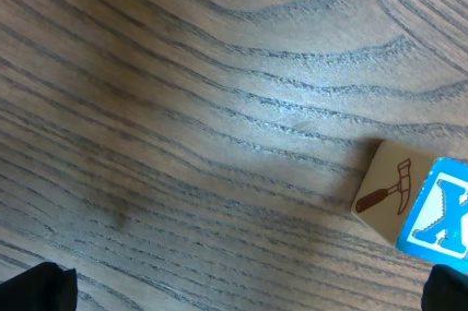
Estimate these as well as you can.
left-right and up-down from the gripper axis to the hammer: right by 48 millimeters; up by 5 millimeters
fingertips → the wooden cube seen at (430, 202): 63 millimeters
tool tip to the hammer along axis: 34 millimeters
